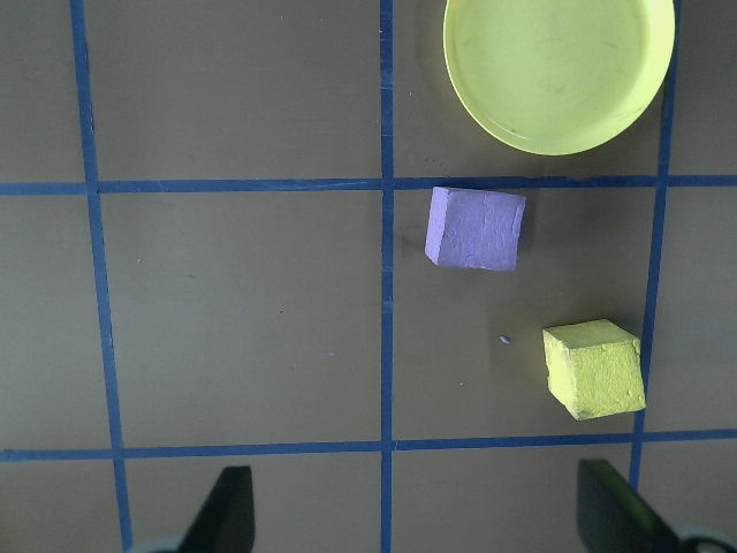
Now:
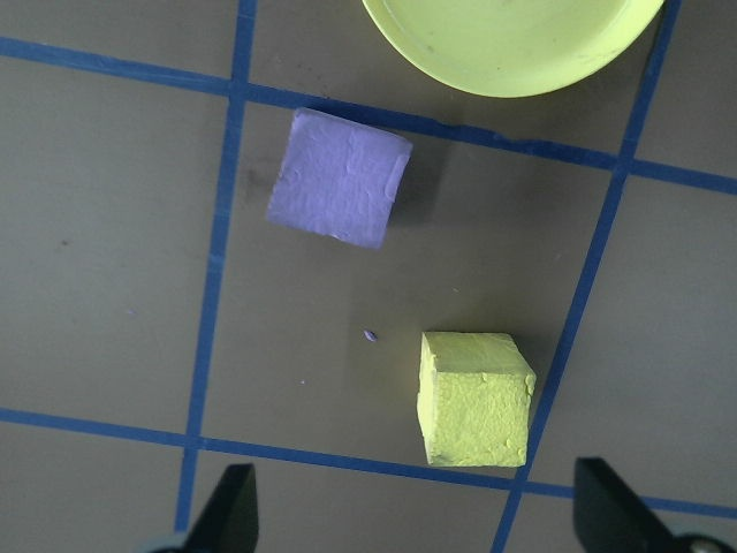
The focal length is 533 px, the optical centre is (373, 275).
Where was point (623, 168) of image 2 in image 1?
[662, 183]
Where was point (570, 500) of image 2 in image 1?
[681, 441]
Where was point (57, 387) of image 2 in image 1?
[282, 421]
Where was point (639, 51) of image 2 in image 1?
[655, 102]
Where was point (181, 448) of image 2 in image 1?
[379, 452]
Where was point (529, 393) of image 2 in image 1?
[637, 353]
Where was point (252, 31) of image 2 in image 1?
[393, 145]
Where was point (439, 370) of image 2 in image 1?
[570, 348]
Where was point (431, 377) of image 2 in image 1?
[562, 357]
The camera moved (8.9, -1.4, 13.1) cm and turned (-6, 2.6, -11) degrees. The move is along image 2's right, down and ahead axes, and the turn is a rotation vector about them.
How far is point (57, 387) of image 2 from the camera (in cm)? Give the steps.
In image 1: (282, 421)
Lens distortion: small
Corrected for the turn = (282, 421) rotated by (6, -2.6, 11) degrees = (239, 342)
Shift in x = 239 - 57 = 182 px
Pixels from centre = 239 - 373 = -134 px
Depth = (focal length * move right - pixels from centre * move ahead) / shift = (533 * 8.9 - (-134) * 13.1) / 182 = (4743.7 - (-1755.4)) / 182 = 6499.1 / 182 = 35.7 cm
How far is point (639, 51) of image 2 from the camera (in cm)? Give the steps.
In image 1: (655, 102)
Lens distortion: small
Corrected for the turn = (655, 102) rotated by (6, -2.6, 11) degrees = (667, 100)
Shift in y = 100 - 51 = 49 px
Pixels from centre = 100 - 275 = -175 px
Depth = (focal length * move down - pixels from centre * move ahead) / shift = (533 * (-1.4) - (-175) * 13.1) / 49 = (-746.2 - (-2292.5)) / 49 = 1546.3 / 49 = 31.6 cm
